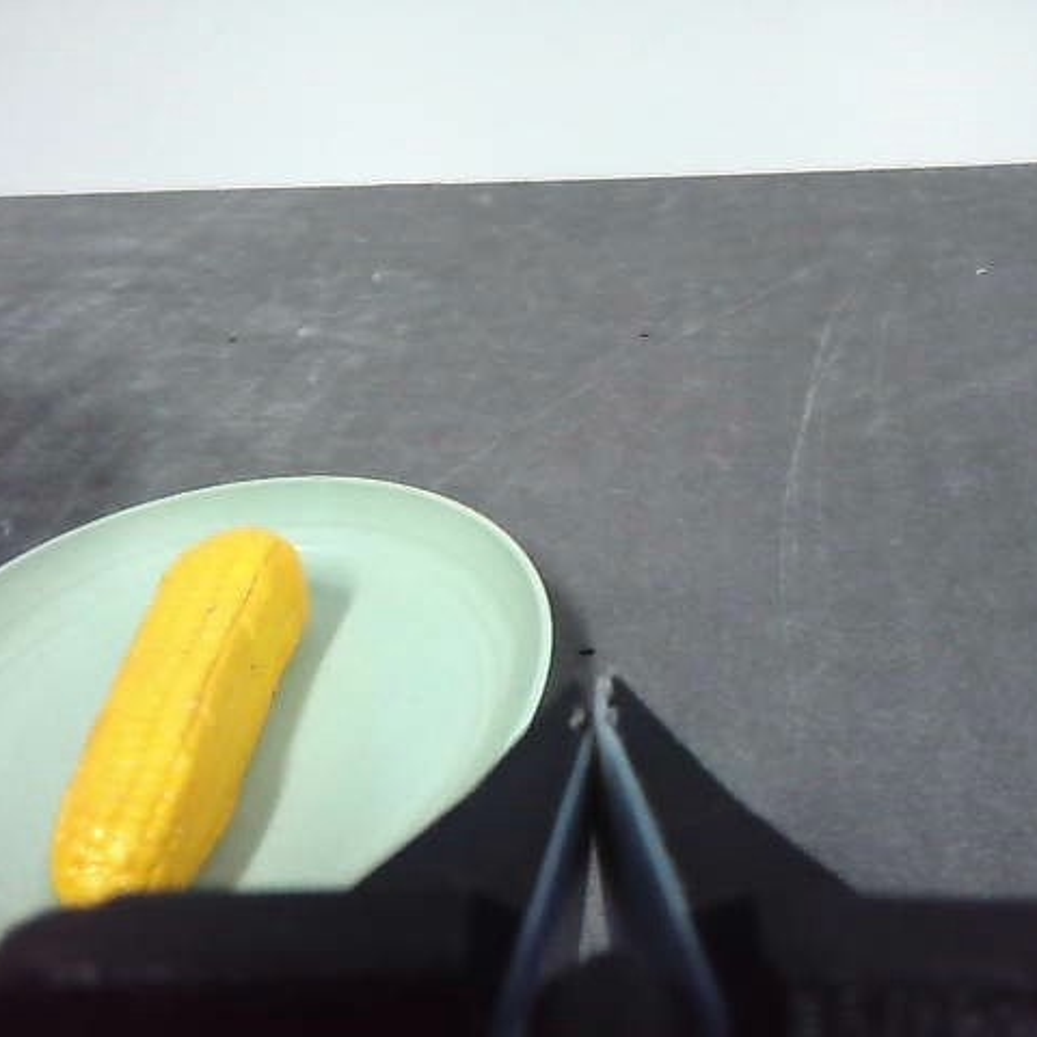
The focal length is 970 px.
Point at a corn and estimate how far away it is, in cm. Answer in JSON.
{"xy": [150, 800], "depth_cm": 22.8}
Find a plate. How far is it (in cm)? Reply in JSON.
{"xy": [413, 681], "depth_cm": 30.0}
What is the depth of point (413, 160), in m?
0.759
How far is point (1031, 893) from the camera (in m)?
0.234
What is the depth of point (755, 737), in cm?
27.9
